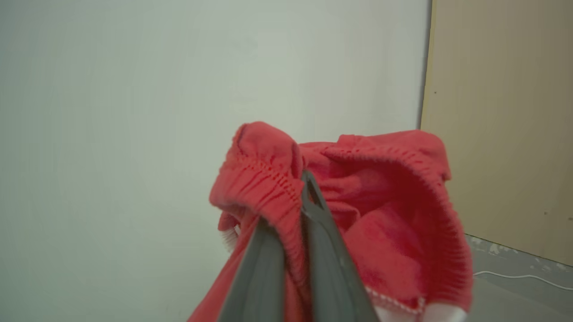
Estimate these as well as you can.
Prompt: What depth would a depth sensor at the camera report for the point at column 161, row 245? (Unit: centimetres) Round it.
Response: ~41 cm

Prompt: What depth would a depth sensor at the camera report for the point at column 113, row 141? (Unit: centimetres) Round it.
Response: ~34 cm

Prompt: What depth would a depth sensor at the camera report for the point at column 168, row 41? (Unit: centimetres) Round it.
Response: ~36 cm

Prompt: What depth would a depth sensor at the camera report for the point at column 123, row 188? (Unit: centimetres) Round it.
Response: ~36 cm

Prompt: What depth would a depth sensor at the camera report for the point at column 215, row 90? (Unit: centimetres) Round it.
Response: ~43 cm

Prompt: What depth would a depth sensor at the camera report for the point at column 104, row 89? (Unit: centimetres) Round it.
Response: ~32 cm

